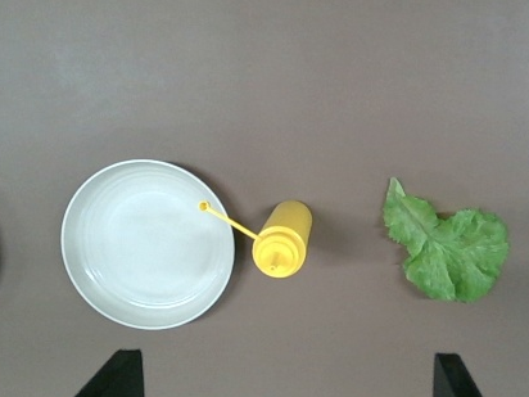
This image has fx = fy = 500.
Judging by the camera image, is 'the gripper is not to the left of the lettuce leaf' false or true?
false
If the lettuce leaf is towed to the right on screen, is it being pulled toward the yellow squeeze bottle at pixel x=280, y=246?
no
